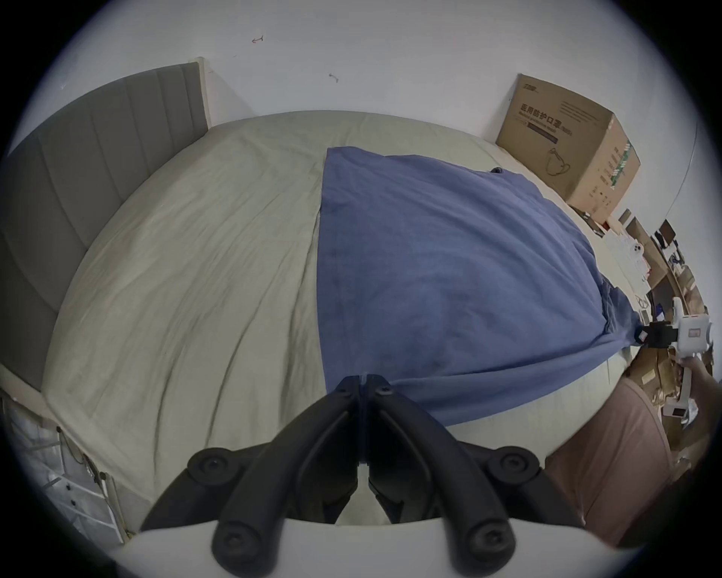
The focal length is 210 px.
> how far apart the surface at (179,305) and the surface at (369,130)
Answer in a sentence.
distance from the surface at (179,305) to the surface at (369,130) is roughly 647 mm
> depth from camera for the surface at (296,287)
Answer in a sentence.
Seen from the camera, the surface at (296,287) lies at a depth of 187 mm.
> Can you measure the surface at (436,332) to the surface at (500,336)? Answer in a sentence.
The estimated distance from the surface at (500,336) to the surface at (436,332) is 70 mm.
> What's the camera's distance to the surface at (511,344)? Answer in a sentence.
The camera sees the surface at (511,344) at a depth of 169 mm.
> Which of these is closer to the viewer: the surface at (196,193) or the surface at (436,332)? Answer in a sentence.
Of the surface at (196,193) and the surface at (436,332), the camera is closer to the surface at (436,332).
